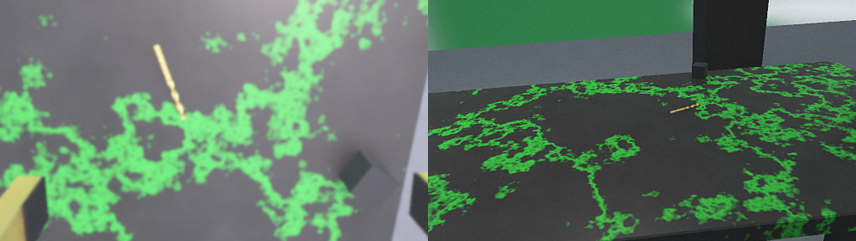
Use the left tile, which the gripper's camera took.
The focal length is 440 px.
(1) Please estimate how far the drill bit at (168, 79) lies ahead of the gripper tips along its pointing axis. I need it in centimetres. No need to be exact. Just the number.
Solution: 28
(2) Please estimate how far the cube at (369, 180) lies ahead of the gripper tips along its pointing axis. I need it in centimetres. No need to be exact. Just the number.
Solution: 26
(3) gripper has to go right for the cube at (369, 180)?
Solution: Yes
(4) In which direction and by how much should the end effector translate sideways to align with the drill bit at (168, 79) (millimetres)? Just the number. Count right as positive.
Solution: -33
